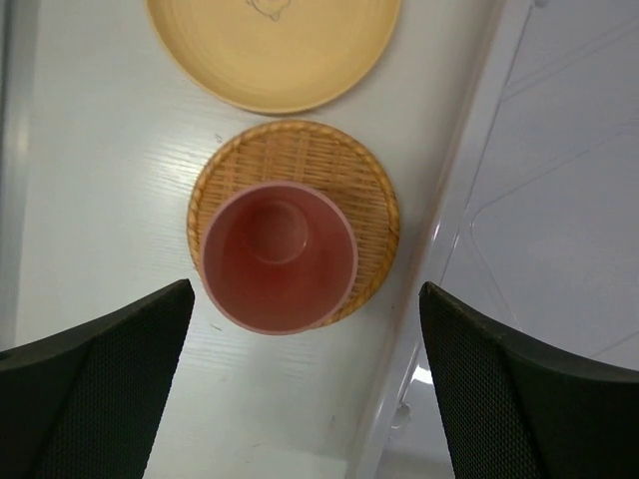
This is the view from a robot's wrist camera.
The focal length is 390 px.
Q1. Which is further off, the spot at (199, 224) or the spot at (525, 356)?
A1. the spot at (199, 224)

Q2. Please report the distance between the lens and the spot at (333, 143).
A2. roughly 32.4 centimeters

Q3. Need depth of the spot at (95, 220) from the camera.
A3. roughly 33.9 centimeters

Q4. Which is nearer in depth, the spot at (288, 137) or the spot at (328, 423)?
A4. the spot at (288, 137)

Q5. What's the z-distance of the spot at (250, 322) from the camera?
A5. roughly 22.3 centimeters

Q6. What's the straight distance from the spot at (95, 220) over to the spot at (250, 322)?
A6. roughly 20.5 centimeters

